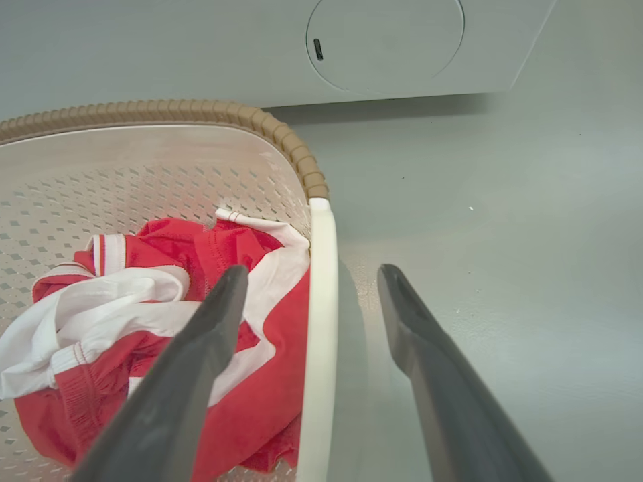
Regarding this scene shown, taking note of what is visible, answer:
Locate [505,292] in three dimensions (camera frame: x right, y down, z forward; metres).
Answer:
(0.136, 0.038, 0.237)

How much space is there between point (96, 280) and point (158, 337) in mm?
59

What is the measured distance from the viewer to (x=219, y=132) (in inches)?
7.52

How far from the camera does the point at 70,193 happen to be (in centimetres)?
24.6

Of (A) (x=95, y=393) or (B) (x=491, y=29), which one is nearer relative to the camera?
(A) (x=95, y=393)

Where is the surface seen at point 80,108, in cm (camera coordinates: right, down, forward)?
(-13.6, -7.5, 19.0)

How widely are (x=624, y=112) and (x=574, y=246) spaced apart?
12.8 cm

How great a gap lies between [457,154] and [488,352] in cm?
16.3

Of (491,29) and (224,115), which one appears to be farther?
(491,29)

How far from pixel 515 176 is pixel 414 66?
0.12m

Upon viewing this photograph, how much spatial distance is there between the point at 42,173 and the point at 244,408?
0.21 meters

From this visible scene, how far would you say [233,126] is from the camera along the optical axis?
183 millimetres

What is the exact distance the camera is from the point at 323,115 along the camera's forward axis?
0.33m

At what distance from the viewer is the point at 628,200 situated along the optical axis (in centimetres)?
23.9

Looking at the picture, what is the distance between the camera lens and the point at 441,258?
254 mm

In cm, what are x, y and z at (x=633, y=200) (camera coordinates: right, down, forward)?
(23.5, -3.1, 23.8)

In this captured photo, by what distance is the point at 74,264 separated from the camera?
0.791 feet

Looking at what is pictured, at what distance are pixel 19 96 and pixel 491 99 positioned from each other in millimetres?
458

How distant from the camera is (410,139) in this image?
0.976 feet

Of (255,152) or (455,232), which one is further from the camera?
(455,232)

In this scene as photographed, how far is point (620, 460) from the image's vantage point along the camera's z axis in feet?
0.59
